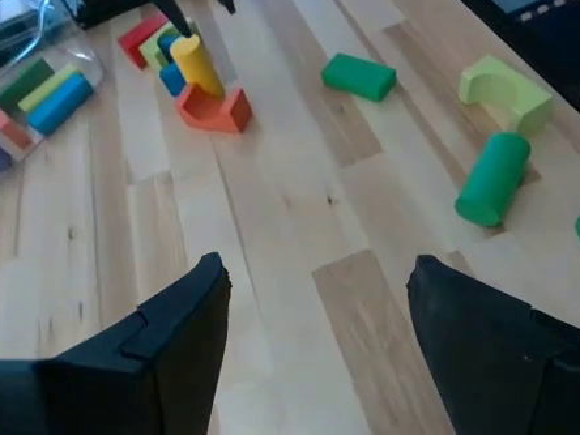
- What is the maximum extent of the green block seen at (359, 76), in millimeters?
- Roughly 64mm
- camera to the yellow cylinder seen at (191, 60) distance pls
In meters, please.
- Roughly 0.381m
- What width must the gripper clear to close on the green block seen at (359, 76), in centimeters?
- Roughly 3.5cm
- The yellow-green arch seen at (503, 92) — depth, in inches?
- Roughly 12.5in
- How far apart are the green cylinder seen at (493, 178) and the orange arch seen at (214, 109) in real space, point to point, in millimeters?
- Roughly 245mm
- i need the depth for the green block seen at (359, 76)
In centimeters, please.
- Roughly 36.8cm
